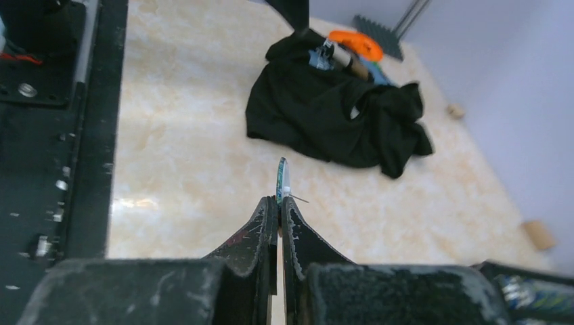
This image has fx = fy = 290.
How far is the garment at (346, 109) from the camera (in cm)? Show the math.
Actual size ≈ 30.4 cm
Opposite edges: (255, 80), (426, 135)
Apparent size = √((426 − 255)² + (135 − 80)²) = 180 px
Depth = focal length × actual size / apparent size = 290 × 30.4 / 180 = 49.0 cm
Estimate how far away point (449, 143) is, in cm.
61.8
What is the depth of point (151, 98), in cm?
39.0
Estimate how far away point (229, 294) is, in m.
0.041
